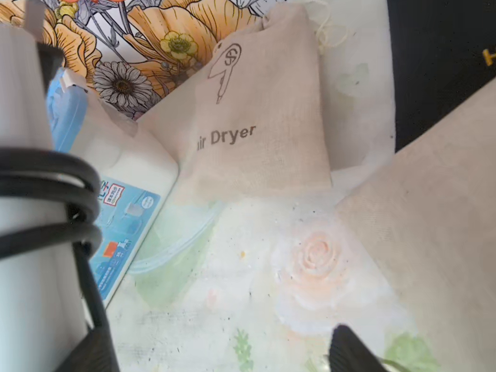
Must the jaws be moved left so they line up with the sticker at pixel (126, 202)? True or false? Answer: True.
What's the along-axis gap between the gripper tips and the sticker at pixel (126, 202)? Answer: 11.9 in.
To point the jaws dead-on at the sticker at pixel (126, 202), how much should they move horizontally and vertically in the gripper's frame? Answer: 4.9 in left, 6.2 in down.
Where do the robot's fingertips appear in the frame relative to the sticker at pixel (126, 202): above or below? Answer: Below.
